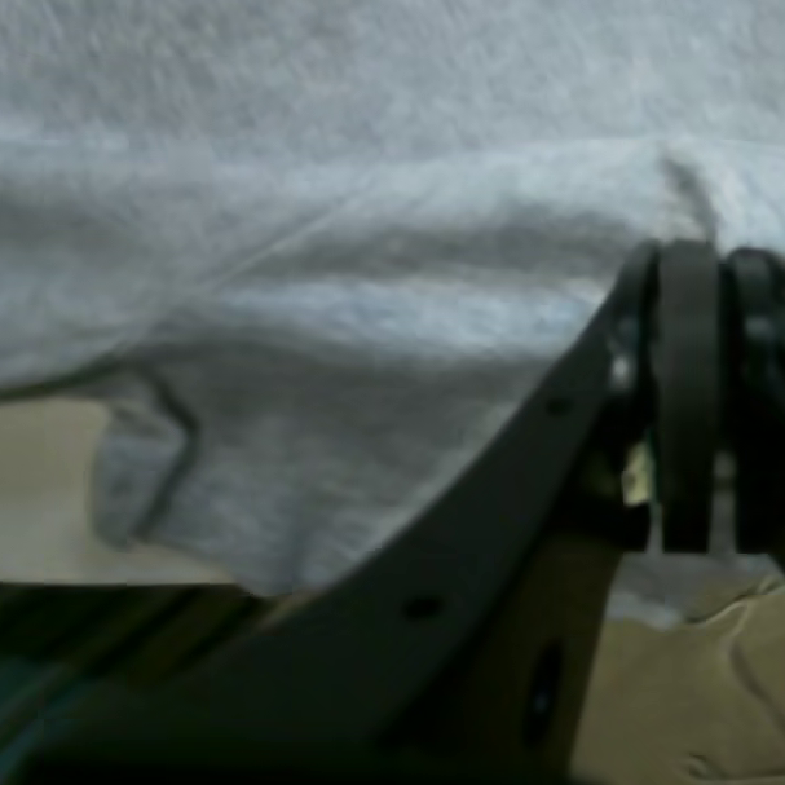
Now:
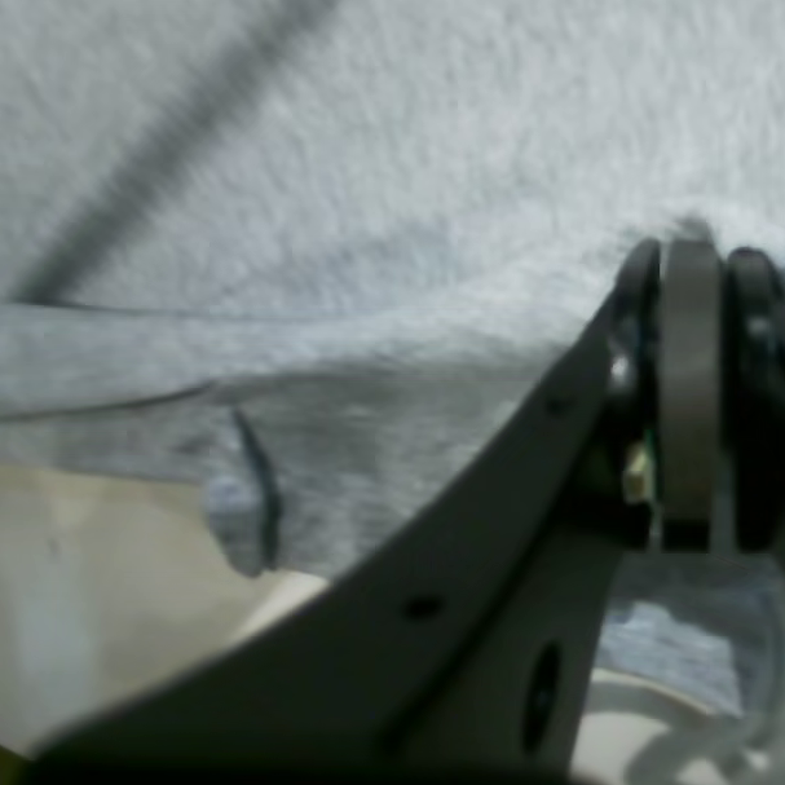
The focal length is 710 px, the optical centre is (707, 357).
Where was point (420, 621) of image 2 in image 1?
on the gripper
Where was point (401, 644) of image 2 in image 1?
on the gripper
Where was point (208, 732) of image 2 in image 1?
on the gripper
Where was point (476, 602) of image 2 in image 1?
on the gripper
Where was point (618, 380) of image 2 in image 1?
on the gripper
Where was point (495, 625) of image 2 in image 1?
on the gripper
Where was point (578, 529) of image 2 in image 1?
on the gripper
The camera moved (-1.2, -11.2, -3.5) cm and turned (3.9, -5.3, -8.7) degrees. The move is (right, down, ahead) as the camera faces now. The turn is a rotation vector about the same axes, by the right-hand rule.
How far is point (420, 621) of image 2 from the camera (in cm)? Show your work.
Match in image 1: it moves with the camera, so can't triangulate
Depth by eye ≈ 5.6 cm
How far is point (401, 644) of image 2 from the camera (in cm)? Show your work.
Match in image 1: it moves with the camera, so can't triangulate
Depth by eye ≈ 5.3 cm
